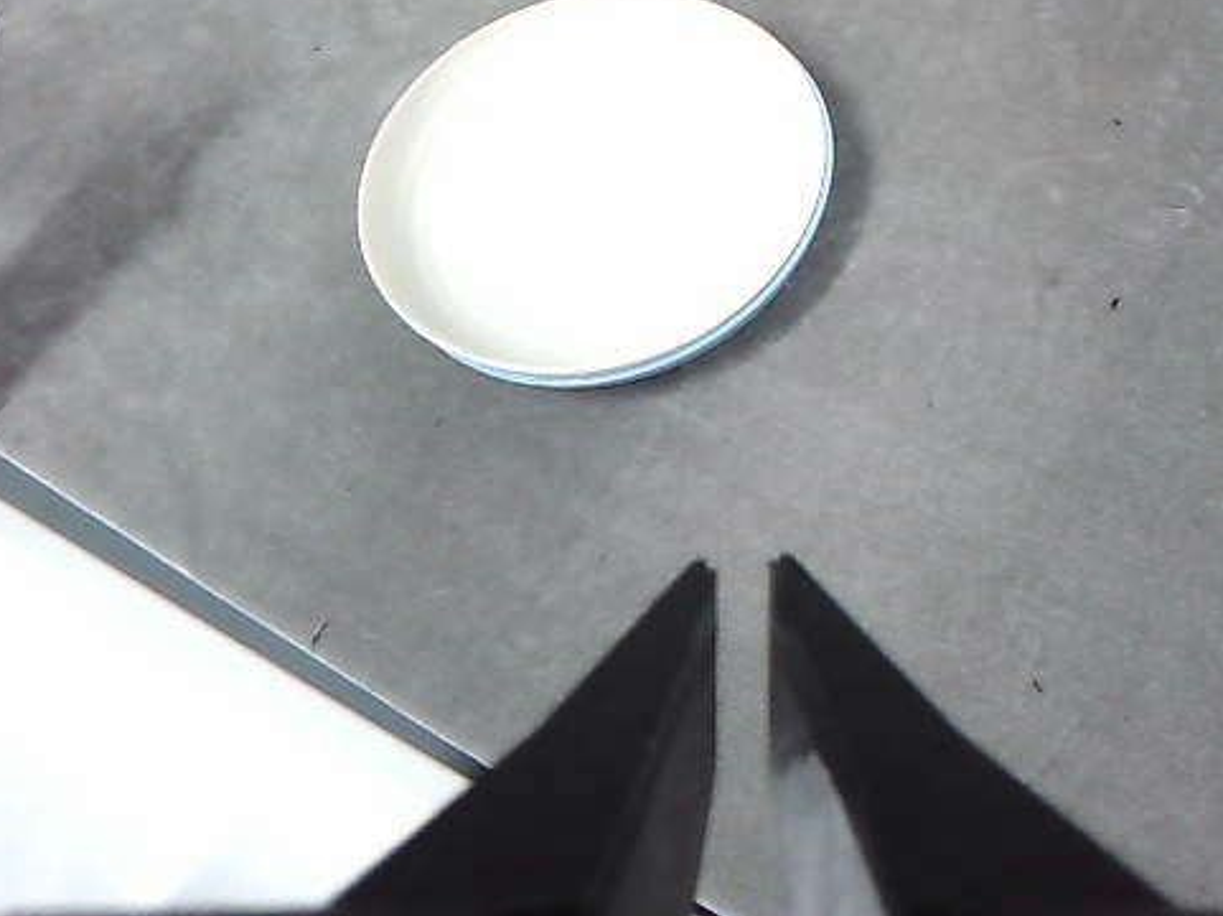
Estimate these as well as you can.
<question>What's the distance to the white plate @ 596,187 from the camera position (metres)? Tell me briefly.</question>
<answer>The depth of the white plate @ 596,187 is 0.508 metres.</answer>
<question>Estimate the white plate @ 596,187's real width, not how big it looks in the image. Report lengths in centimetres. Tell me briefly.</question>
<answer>The real width of the white plate @ 596,187 is roughly 19.4 centimetres.</answer>
